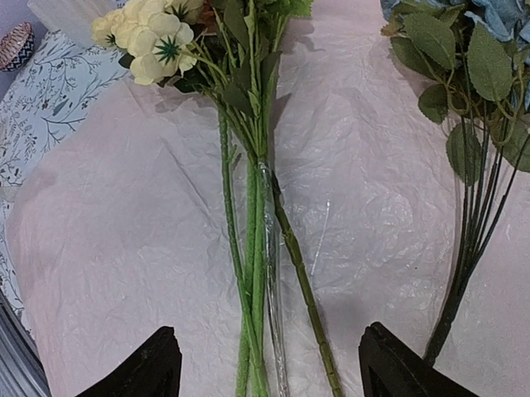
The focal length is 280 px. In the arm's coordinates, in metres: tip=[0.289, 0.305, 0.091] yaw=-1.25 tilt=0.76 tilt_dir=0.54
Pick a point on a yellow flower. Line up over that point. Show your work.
Yellow flower: at (103, 36)
Spot straight below the gripper: (295, 315)
Error right in the image ≈ -0.211 m
Error up in the image ≈ 0.295 m
Image right, in the arm's axes = (cos(yaw), sin(yaw)) = (cos(-1.25), sin(-1.25)) = (0.315, -0.949)
Image up, in the arm's axes = (-sin(yaw), cos(yaw)) = (0.949, 0.315)
Move = error right · image right + error up · image up = -0.211 · (0.315, -0.949) + 0.295 · (0.949, 0.315) = (0.213, 0.293) m
New position = tip + move = (0.289, 0.305) + (0.213, 0.293) = (0.502, 0.598) m
Distance to move = √(0.213² + 0.293²) = 0.362 m
Already lined up (within 0.02 m)? 0.362 ≥ 0.02, so no
